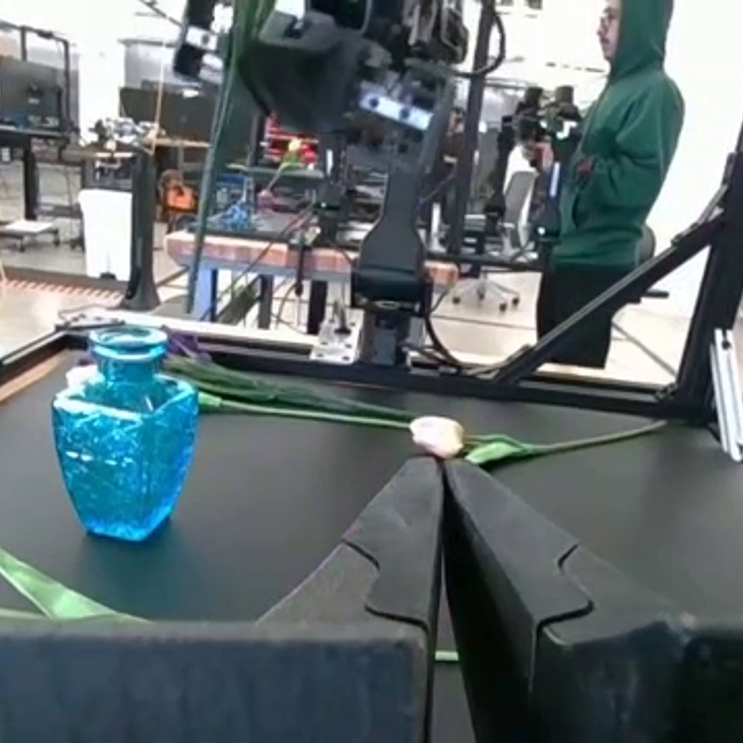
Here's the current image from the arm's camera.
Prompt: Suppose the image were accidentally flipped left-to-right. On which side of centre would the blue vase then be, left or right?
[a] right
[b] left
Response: a

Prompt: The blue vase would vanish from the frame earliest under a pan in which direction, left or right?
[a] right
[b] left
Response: a

